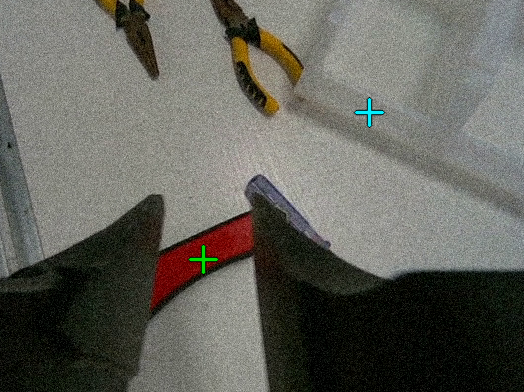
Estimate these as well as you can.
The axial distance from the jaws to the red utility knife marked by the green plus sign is 4.3 centimetres.
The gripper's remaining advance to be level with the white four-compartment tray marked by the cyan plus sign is 15.5 centimetres.
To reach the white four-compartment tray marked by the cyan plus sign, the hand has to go right.
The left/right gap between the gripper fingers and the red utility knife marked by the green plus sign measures 0.9 centimetres left.
